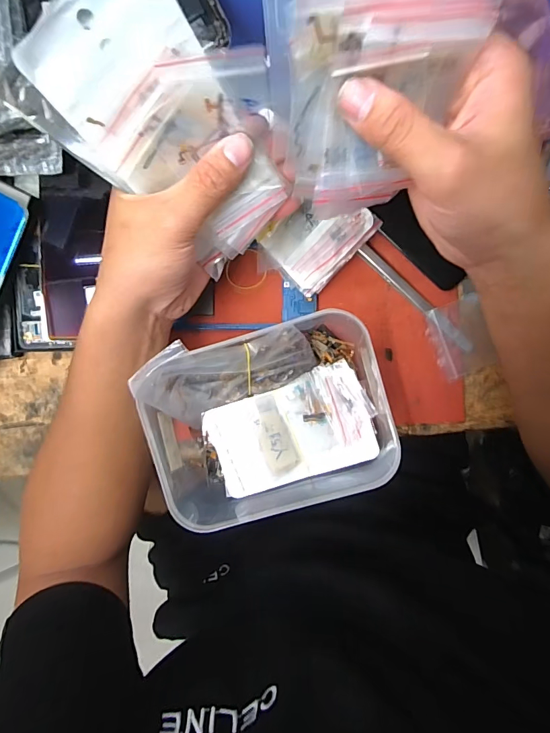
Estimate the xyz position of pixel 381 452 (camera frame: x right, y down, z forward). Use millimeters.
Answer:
(82, 66, 313)

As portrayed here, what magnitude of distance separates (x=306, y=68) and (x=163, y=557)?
49.5 cm

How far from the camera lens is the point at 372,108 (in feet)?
0.625

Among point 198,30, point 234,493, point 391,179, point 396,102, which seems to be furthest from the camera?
point 234,493

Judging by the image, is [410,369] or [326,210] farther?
[410,369]

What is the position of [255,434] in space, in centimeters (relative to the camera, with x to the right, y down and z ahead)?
(-1.6, 5.3, 32.2)

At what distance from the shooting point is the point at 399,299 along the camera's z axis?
13.41 inches

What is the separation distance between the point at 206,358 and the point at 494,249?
0.192 metres

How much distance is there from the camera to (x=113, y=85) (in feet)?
0.650

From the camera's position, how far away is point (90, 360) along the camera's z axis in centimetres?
27.4

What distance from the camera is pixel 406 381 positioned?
343 mm

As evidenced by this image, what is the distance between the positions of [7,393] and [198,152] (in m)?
0.283

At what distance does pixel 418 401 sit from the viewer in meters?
0.343

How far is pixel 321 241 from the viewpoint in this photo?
301mm

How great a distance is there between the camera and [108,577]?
1.097 feet

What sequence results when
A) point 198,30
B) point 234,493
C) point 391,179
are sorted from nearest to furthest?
1. point 391,179
2. point 198,30
3. point 234,493

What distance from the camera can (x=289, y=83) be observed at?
0.190 metres

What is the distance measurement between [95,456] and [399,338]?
0.256 meters

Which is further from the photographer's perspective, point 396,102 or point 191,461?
point 191,461

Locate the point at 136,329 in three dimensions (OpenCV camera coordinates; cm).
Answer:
(-9.2, -2.5, 27.2)

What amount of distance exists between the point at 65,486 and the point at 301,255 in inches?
9.71

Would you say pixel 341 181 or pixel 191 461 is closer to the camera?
pixel 341 181

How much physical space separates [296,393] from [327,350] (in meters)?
0.043
